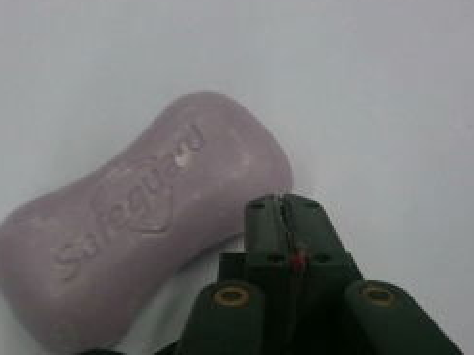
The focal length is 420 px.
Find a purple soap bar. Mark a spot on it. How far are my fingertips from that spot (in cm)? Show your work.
Where the fingertips would meet: at (277, 244), depth ≈ 11.4 cm
Purple soap bar: at (93, 242), depth ≈ 11.6 cm
Forward = object depth − fingertip depth = 11.6 − 11.4 = 0.2 cm
Right of the fingertips ≈ -5.1 cm
Down from the fingertips ≈ 0.0 cm
Distance = √(forward² + right² + down²) = √(0.2² + (-5.1)² + 0.0²) = 5.1 cm
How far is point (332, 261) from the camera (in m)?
0.080
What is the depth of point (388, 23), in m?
0.179
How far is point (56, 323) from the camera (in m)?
0.113
